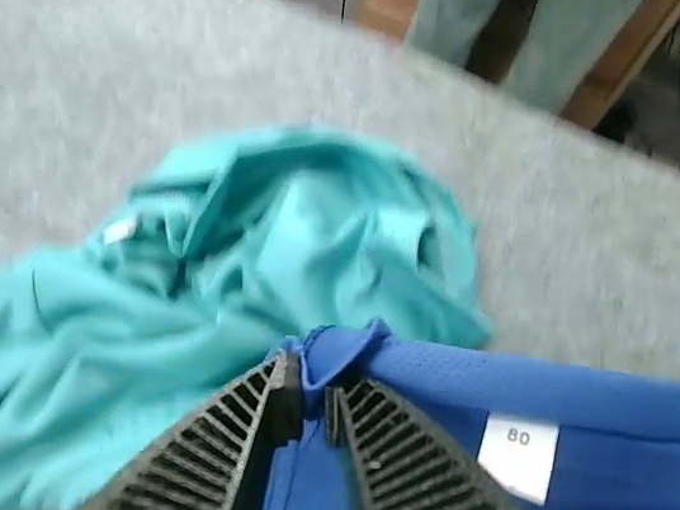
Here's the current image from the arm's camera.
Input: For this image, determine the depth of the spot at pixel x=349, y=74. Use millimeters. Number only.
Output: 364
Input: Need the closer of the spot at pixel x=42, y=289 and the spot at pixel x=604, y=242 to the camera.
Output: spot at pixel x=42, y=289
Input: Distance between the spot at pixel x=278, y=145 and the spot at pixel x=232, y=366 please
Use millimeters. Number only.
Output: 106
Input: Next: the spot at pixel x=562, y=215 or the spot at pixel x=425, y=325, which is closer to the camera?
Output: spot at pixel x=425, y=325
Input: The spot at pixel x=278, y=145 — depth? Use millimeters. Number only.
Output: 277
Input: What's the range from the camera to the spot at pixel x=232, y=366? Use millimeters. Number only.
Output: 251
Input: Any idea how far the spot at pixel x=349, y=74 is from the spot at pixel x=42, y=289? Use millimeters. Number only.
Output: 218
